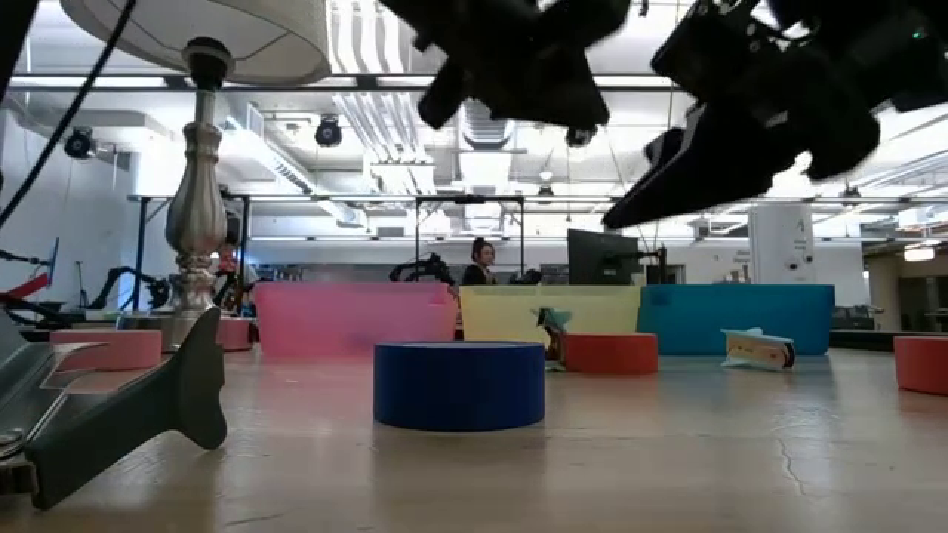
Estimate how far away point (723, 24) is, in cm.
26.2
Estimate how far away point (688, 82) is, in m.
0.319
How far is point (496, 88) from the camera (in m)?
0.339
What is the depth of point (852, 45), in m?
0.275
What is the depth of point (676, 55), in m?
0.302
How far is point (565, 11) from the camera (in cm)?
25.6
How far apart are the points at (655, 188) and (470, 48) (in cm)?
14.1
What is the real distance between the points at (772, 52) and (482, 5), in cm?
17.1
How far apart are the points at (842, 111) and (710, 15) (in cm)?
9.7
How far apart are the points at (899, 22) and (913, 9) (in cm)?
1.1
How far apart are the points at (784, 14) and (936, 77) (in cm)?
9.4
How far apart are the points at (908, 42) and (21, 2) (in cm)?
61.0
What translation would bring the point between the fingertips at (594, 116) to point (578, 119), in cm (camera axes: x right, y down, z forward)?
-1.3, 0.2, -0.1
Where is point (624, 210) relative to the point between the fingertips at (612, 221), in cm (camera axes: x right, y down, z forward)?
0.1, -0.4, -2.0
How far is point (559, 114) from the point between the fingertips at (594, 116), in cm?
3.0
